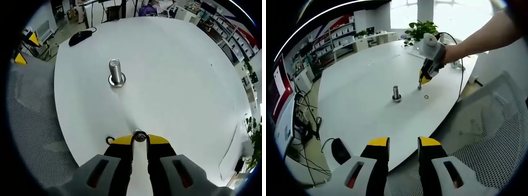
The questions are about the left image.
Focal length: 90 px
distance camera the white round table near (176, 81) 0.211 m
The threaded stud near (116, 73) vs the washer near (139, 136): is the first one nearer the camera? No
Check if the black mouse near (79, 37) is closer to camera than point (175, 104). No
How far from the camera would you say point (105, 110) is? 0.171 m
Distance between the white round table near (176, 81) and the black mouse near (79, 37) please 0.402 m
